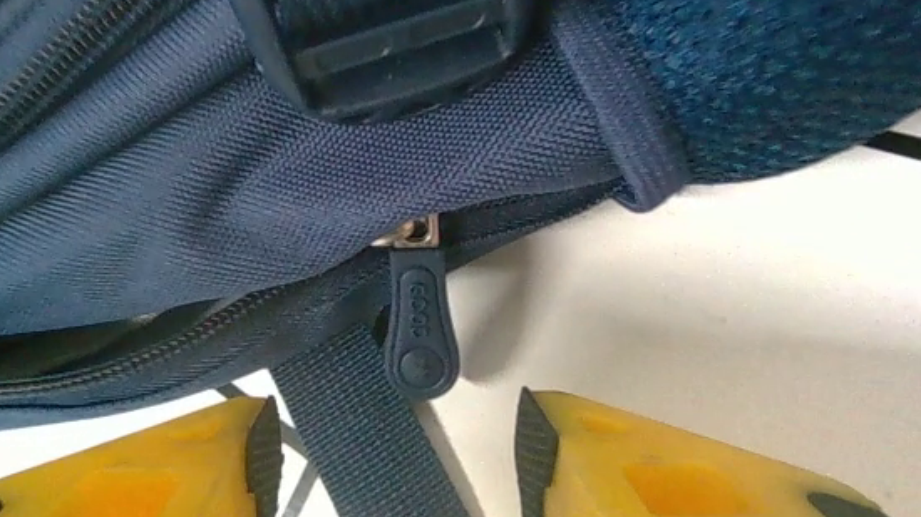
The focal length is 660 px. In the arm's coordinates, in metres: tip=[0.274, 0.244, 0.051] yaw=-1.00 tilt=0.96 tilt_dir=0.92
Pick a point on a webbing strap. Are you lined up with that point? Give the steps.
Webbing strap: pixel (397, 504)
Where the gripper would land if lowered straight down: (492, 442)
Error right in the image ≈ -0.019 m
Error up in the image ≈ -0.011 m
Image right, in the arm's axes = (cos(yaw), sin(yaw)) = (cos(-1.00), sin(-1.00)) = (0.540, -0.841)
Image up, in the arm's axes = (-sin(yaw), cos(yaw)) = (0.841, 0.540)
Move = error right × image right + error up × image up = -0.019 × (0.540, -0.841) + (-0.011) × (0.841, 0.540) = (-0.020, 0.010) m
Goal = tip + move = (0.274, 0.244) + (-0.020, 0.010) = (0.254, 0.254) m
Length of the move = √((-0.020)² + 0.010²) = 0.022 m
Lined up (within 0.02 m)? 0.022 ≥ 0.02, so no
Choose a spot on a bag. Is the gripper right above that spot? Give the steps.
Bag: pixel (129, 166)
Where the gripper would land if lowered straight down: (492, 442)
Error right in the image ≈ -0.028 m
Error up in the image ≈ 0.034 m
Image right, in the arm's axes = (cos(yaw), sin(yaw)) = (cos(-1.00), sin(-1.00)) = (0.540, -0.841)
Image up, in the arm's axes = (-sin(yaw), cos(yaw)) = (0.841, 0.540)
Move = error right × image right + error up × image up = -0.028 × (0.540, -0.841) + 0.034 × (0.841, 0.540) = (0.013, 0.042) m
Goal = tip + move = (0.274, 0.244) + (0.013, 0.042) = (0.287, 0.286) m
Length of the move = √(0.013² + 0.042²) = 0.044 m
Lined up (within 0.02 m)? 0.044 ≥ 0.02, so no
